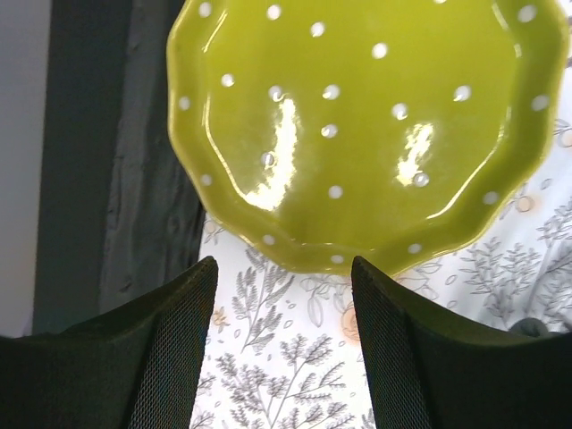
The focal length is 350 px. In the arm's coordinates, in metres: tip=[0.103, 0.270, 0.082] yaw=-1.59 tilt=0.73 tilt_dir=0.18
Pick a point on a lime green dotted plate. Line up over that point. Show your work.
Lime green dotted plate: at (370, 129)
Going straight down, the gripper lands at: (301, 235)
Error right in the image ≈ 0.037 m
Error up in the image ≈ 0.060 m
Image right, in the arm's axes = (cos(yaw), sin(yaw)) = (cos(-1.59), sin(-1.59)) = (-0.019, -1.000)
Image up, in the arm's axes = (-sin(yaw), cos(yaw)) = (1.000, -0.019)
Move = error right × image right + error up × image up = 0.037 × (-0.019, -1.000) + 0.060 × (1.000, -0.019) = (0.059, -0.038) m
New position = tip + move = (0.103, 0.270) + (0.059, -0.038) = (0.162, 0.232) m
Length of the move = √(0.059² + (-0.038)²) = 0.070 m
Lined up before moving (within 0.02 m)? 0.070 ≥ 0.02, so no
